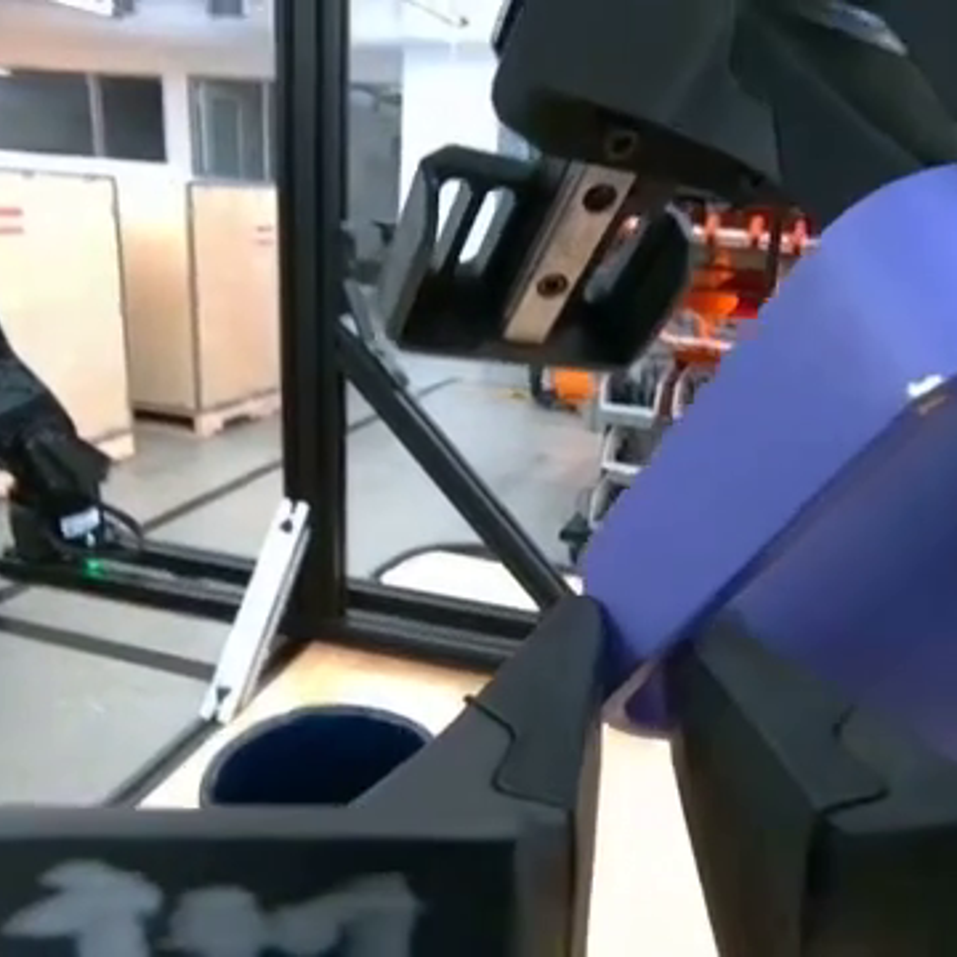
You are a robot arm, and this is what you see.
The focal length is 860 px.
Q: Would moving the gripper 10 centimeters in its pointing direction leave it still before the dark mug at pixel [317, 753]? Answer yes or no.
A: Yes
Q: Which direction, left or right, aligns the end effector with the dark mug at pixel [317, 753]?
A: Left
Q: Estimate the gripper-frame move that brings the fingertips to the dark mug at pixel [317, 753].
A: Left: 11.7 centimeters, down: 19.8 centimeters and forward: 22.8 centimeters
